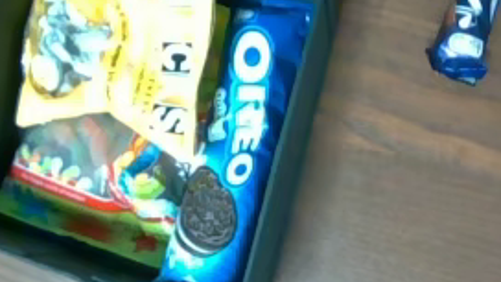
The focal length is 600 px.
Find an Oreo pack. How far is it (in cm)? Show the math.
Pixel: (201, 271)
Endpoints: (204, 139), (272, 159)
Apparent size = sqrt((272 - 204)^2 + (159 - 139)^2) = 71 px
True size ≈ 3.8 cm
Depth = focal length * true size / apparent size = 600 * 3.8 / 71 = 32.1 cm
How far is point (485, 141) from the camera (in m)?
0.352
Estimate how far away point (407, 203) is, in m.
0.352
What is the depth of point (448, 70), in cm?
34.5
